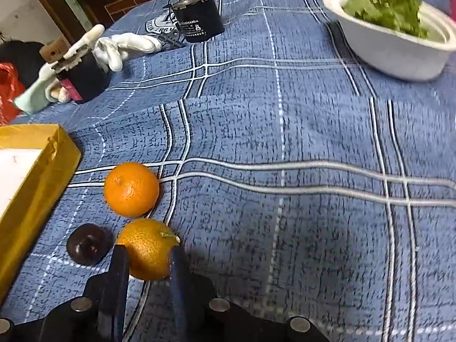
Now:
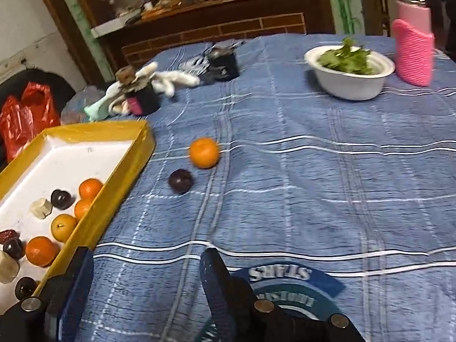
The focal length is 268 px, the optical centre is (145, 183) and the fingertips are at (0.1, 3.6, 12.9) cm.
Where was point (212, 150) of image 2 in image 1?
[140, 189]
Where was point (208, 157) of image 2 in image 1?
[133, 203]
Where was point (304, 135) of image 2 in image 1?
[323, 161]
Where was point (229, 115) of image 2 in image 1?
[187, 108]
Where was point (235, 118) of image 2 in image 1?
[197, 114]
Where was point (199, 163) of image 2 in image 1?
[119, 210]
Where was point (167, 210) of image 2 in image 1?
[67, 292]
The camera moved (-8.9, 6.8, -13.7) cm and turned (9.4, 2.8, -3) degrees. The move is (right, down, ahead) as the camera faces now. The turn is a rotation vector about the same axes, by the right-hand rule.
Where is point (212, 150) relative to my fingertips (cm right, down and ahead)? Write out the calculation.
Match in image 1: (140, 189)
Lens distortion: small
With the camera's turn undone = (140, 189) rotated by (-9.4, -2.8, 3) degrees = (125, 233)
Parallax in x = 125 - 212 = -87 px
Pixels from centre = 125 - 145 = -20 px
Depth = (focal length * move right - pixels from centre * move ahead) / parallax = (268 * (-8.9) - (-20) * (-13.7)) / (-87) = (-2385.2 - 274) / (-87) = -2659.2 / (-87) = 30.6 cm
Right of the camera ~ 7.9 cm
Down from the camera ~ -3.8 cm
Offset = (right, down, depth) - fingertips = (7.9, -3.8, 30.6) - (0.1, 3.6, 12.9) = (7.8, -7.4, 17.7) cm
Is that point where the fingertips would close? no
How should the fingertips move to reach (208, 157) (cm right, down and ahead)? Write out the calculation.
Match in image 1: (133, 203)
Lens distortion: small
With the camera's turn undone = (133, 203) rotated by (-9.4, -2.8, 3) degrees = (117, 247)
Parallax in x = 117 - 208 = -91 px
Pixels from centre = 117 - 145 = -28 px
Depth = (focal length * move right - pixels from centre * move ahead) / parallax = (268 * (-8.9) - (-28) * (-13.7)) / (-91) = (-2385.2 - 383.6) / (-91) = -2768.8 / (-91) = 30.4 cm
Right of the camera ~ 7.3 cm
Down from the camera ~ -3.0 cm
Offset = (right, down, depth) - fingertips = (7.3, -3.0, 30.4) - (0.1, 3.6, 12.9) = (7.2, -6.6, 17.5) cm
Is that point where the fingertips would close? no
